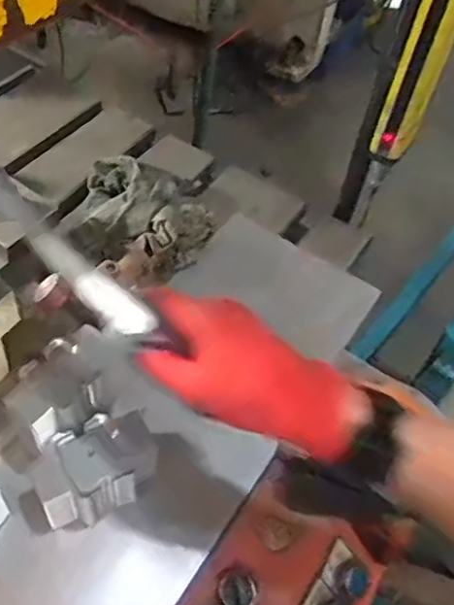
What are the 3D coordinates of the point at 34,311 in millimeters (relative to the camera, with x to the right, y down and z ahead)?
(-205, 9, 634)

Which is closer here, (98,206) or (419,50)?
(419,50)

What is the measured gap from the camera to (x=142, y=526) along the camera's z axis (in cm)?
54.8

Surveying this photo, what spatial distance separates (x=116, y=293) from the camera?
414 millimetres

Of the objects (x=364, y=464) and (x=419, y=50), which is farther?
(x=419, y=50)

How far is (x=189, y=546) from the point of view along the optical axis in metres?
0.555

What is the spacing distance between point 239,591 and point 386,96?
0.498 m

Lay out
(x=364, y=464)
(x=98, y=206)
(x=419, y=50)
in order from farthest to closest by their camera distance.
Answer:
(x=98, y=206)
(x=419, y=50)
(x=364, y=464)

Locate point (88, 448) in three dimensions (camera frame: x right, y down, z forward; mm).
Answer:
(-120, 122, 531)

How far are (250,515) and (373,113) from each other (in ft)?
1.457

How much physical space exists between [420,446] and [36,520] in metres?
0.331

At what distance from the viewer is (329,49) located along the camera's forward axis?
2.396 meters

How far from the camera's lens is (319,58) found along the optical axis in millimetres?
2390

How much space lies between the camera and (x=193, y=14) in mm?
1635

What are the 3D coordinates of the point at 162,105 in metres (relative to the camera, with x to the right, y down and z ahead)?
(-0.265, -0.812, 2.424)

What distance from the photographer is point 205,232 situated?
0.726 m

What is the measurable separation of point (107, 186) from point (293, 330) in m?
0.310

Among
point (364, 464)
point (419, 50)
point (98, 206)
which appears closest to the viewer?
point (364, 464)

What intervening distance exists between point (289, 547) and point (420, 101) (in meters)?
0.453

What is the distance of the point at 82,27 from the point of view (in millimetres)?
2507

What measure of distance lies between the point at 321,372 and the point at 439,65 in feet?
1.223

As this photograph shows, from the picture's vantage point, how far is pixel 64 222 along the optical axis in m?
0.748
